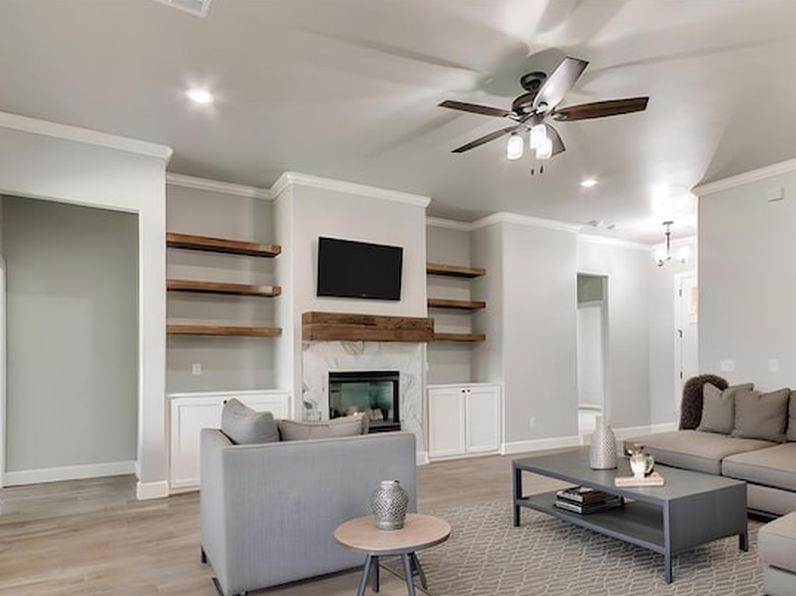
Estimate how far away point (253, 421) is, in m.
2.625
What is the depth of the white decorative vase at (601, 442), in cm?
350.6
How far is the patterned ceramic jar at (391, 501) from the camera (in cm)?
229.3
